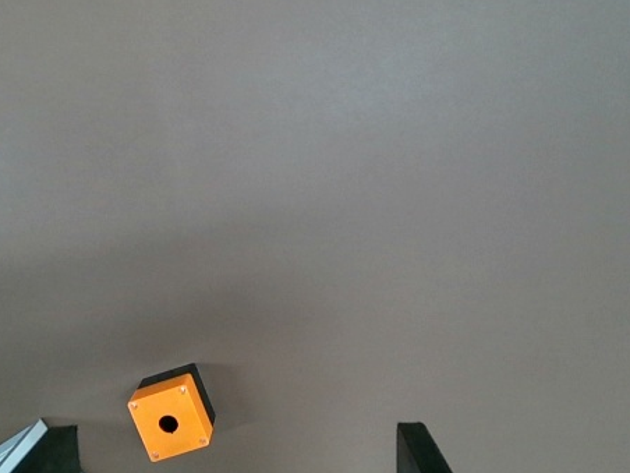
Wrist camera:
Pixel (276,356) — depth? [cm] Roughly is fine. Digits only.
65
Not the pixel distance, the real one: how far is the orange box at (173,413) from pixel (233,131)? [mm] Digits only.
322
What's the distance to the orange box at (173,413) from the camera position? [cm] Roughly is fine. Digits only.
59
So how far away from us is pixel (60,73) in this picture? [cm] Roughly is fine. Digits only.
58
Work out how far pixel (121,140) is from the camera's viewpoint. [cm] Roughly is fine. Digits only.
60
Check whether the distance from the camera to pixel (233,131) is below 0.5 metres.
No
